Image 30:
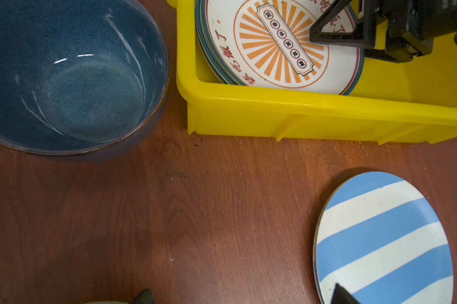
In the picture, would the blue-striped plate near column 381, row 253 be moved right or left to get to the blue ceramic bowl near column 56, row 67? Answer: Left
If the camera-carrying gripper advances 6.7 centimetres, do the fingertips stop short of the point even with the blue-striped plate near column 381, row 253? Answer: Yes
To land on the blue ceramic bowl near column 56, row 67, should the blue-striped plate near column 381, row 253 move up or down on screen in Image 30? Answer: Up
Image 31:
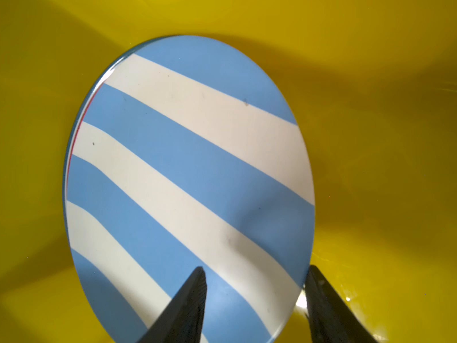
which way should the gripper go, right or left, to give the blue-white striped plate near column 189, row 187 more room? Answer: Right
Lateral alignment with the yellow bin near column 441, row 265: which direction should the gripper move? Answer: Right
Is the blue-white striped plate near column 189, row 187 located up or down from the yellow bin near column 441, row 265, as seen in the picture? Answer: Up
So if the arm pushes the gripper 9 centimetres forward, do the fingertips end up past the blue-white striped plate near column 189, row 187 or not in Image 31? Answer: Yes
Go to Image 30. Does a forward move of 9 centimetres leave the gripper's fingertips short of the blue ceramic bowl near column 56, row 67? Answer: Yes
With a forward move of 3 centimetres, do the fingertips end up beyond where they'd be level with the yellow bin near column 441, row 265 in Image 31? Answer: Yes
